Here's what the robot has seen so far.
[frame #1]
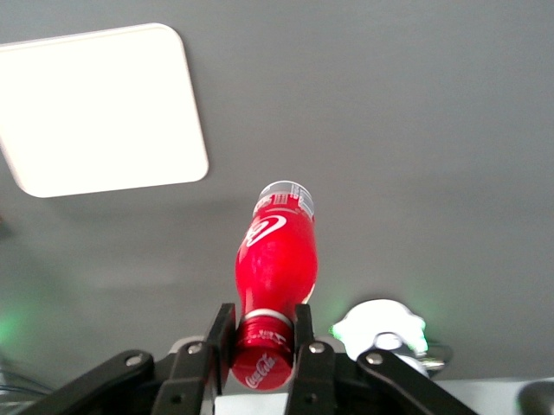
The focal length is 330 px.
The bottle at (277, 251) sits one hundred sixty-five millimetres from the camera.
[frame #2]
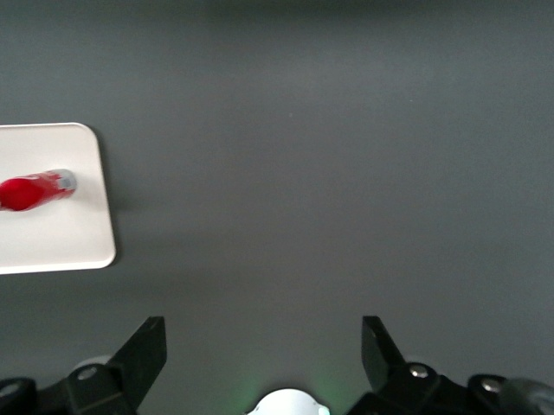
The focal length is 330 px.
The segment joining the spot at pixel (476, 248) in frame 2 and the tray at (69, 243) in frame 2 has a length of seven hundred eighty-one millimetres.
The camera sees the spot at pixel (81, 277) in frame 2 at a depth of six hundred twenty-nine millimetres.
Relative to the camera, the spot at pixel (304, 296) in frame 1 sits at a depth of one hundred sixty-four millimetres.
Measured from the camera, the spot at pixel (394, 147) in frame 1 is five hundred seventy-five millimetres away.
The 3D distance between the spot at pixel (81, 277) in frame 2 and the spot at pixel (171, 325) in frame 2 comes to one hundred ninety-three millimetres.
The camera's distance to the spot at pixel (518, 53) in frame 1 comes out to five hundred five millimetres.
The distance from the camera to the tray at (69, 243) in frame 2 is six hundred twenty millimetres.
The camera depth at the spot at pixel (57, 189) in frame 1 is six hundred thirty-five millimetres.
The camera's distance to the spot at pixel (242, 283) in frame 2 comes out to six hundred fifty-two millimetres.
